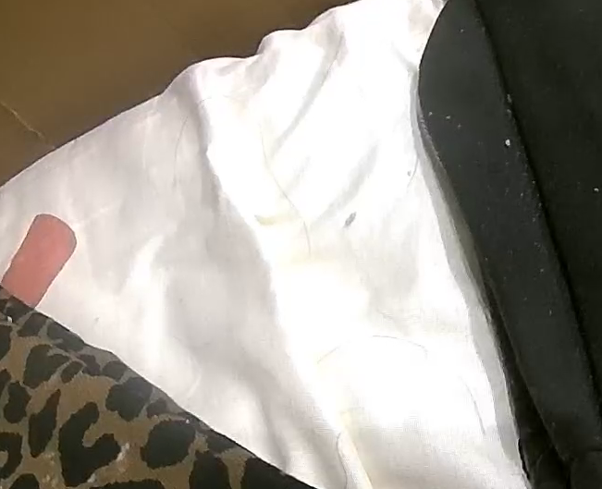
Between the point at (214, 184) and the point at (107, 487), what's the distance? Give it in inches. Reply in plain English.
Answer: Measured point to point, the point at (214, 184) and the point at (107, 487) are 4.6 in apart.
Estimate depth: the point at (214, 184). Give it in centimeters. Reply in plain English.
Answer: In camera coordinates, the point at (214, 184) has a depth of 25.4 cm.
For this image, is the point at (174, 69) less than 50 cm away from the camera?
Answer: Yes.
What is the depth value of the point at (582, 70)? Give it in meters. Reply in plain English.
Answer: The distance from the camera to the point at (582, 70) is 0.180 m.
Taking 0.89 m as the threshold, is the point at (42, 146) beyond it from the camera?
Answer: No.
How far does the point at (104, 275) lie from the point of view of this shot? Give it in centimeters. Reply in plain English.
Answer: From the viewpoint of this photo, the point at (104, 275) is 27.4 cm away.
